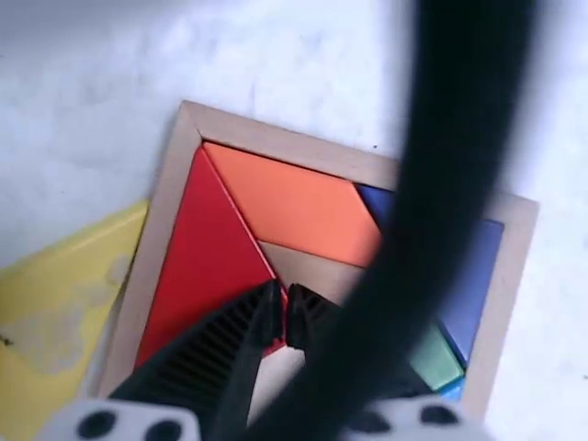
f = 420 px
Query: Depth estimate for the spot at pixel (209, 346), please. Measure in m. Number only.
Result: 0.096
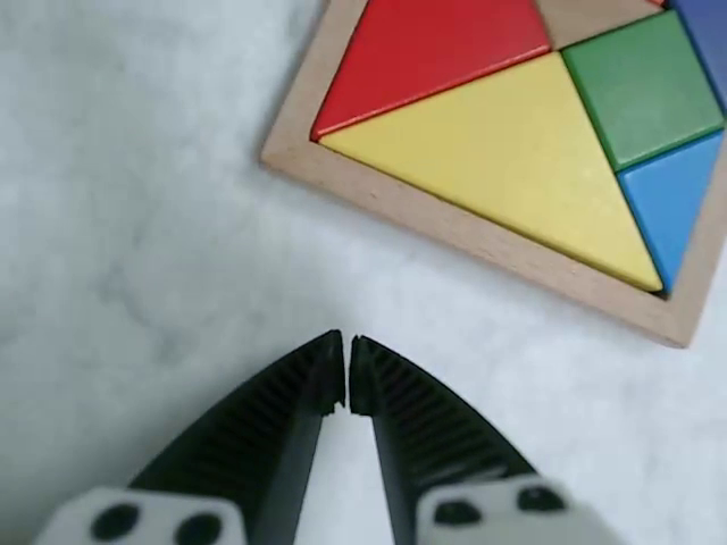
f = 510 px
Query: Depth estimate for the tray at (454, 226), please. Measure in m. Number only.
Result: 0.141
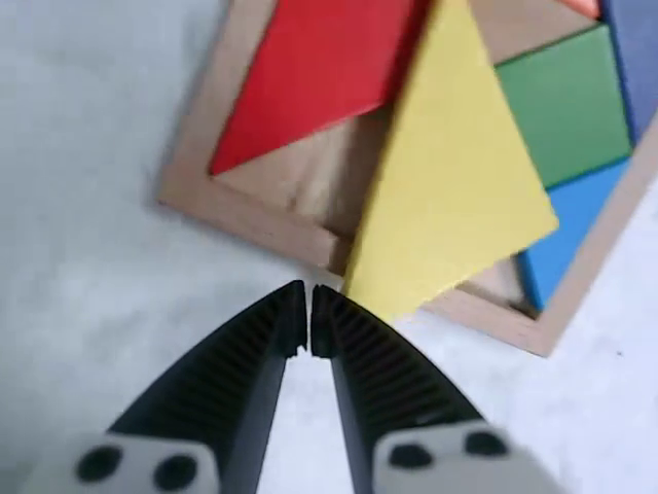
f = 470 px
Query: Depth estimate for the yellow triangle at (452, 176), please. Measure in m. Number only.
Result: 0.150
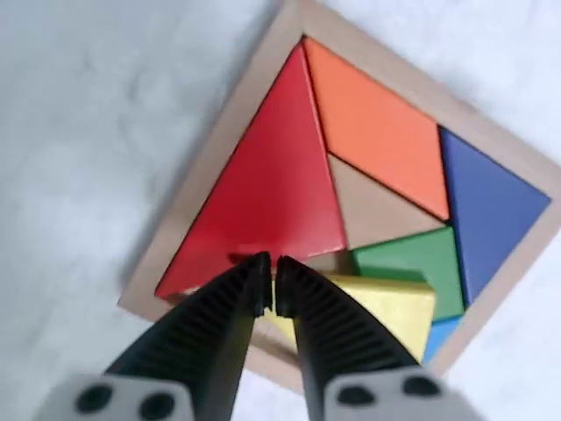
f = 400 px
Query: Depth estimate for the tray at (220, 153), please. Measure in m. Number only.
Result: 0.135
